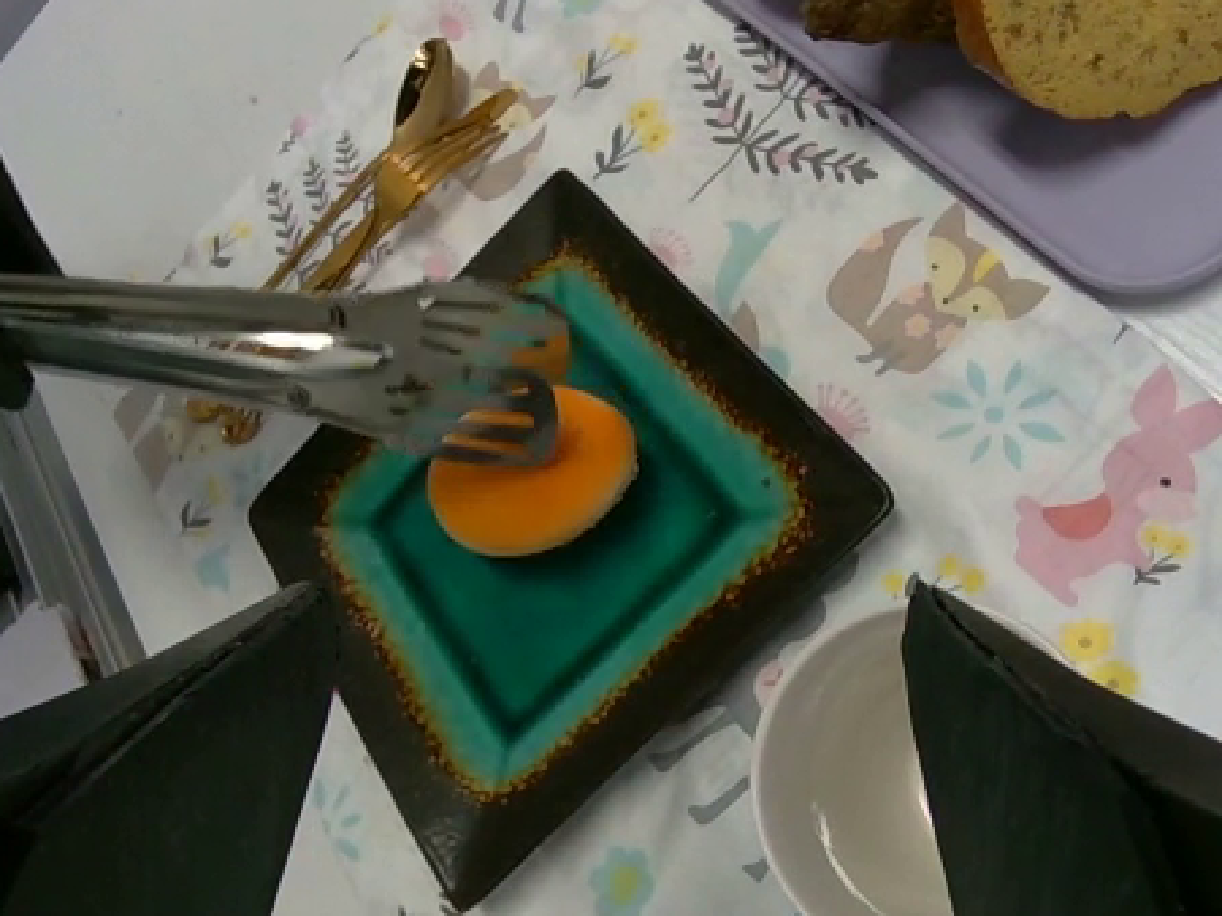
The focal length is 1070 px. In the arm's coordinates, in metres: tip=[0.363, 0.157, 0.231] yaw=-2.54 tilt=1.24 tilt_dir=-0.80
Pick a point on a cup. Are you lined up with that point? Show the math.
Cup: at (835, 776)
Going straight down, the gripper lands at: (866, 710)
Gap right in the image ≈ -0.009 m
Gap up in the image ≈ -0.016 m
Image right, in the arm's axes = (cos(yaw), sin(yaw)) = (cos(-2.54), sin(-2.54)) = (-0.824, -0.566)
Image up, in the arm's axes = (-sin(yaw), cos(yaw)) = (0.566, -0.824)
Move = gap right × image right + gap up × image up = -0.009 × (-0.824, -0.566) + (-0.016) × (0.566, -0.824) = (-0.002, 0.018) m
New position = tip + move = (0.363, 0.157) + (-0.002, 0.018) = (0.361, 0.175) m
Length of the move = √((-0.002)² + 0.018²) = 0.018 m
Lined up (within 0.02 m)? 0.018 < 0.02, so yes
